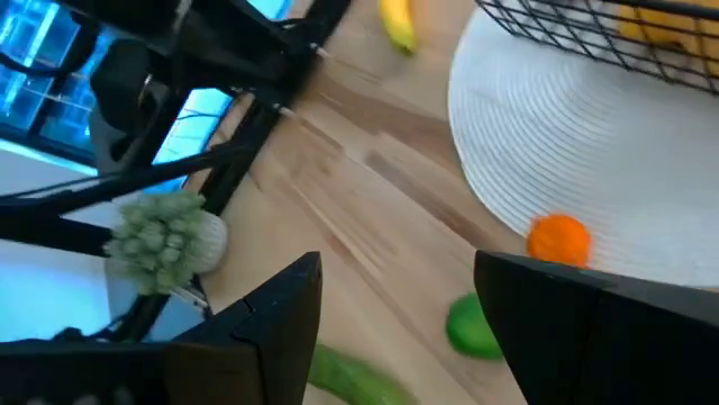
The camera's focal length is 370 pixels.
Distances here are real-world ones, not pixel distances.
### Distance between point column 281, row 300 and point column 551, row 182 please
~28 cm

### Where along the depth axis is point column 335, row 110, counting from the camera?
~51 cm

### Please determine how far apart point column 265, row 142 and point column 340, row 167 are.
~20 cm

### distance camera point column 421, row 70
~43 cm

